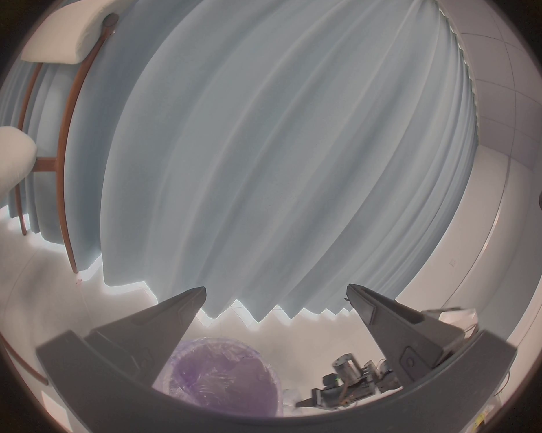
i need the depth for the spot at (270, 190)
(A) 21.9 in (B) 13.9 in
B
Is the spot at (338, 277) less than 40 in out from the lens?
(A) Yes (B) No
A
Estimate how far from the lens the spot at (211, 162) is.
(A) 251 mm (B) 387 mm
A
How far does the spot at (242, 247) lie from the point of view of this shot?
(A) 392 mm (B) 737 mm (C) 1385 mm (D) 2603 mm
A
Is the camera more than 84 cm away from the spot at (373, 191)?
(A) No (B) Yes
A
